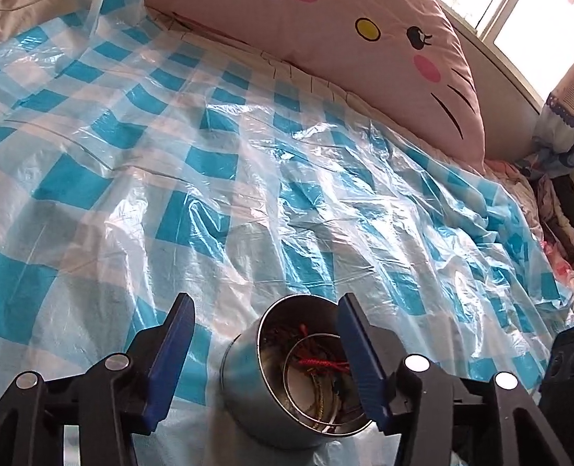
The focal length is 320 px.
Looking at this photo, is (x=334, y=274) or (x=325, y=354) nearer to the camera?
(x=325, y=354)

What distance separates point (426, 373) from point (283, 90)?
0.680 meters

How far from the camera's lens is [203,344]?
19.3cm

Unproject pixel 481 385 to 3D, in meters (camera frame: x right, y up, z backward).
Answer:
(0.058, -0.045, -0.075)

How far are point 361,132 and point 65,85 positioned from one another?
58.2cm

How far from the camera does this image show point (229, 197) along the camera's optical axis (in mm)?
301

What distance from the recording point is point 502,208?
2.186 ft

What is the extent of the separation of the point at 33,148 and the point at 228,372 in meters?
0.237

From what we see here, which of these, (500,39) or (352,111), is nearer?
(352,111)

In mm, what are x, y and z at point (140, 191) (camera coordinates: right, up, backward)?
(-119, 34, -243)

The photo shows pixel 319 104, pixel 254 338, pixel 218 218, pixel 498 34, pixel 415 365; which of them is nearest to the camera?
pixel 415 365

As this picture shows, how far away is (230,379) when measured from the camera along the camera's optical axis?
0.586 ft

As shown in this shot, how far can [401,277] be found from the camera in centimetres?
34.3

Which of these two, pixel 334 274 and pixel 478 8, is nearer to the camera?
pixel 334 274

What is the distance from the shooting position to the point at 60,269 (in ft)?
0.542

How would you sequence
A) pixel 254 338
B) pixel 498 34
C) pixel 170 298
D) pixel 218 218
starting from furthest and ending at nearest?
pixel 498 34, pixel 218 218, pixel 170 298, pixel 254 338

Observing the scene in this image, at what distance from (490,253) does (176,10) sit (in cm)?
89.3

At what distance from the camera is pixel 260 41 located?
700 millimetres

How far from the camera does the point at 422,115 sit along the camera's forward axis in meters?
0.782

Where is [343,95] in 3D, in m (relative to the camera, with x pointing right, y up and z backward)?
(0.147, 0.341, -0.747)

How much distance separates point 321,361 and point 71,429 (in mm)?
170

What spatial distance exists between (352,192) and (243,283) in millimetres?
263

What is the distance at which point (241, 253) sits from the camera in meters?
0.261
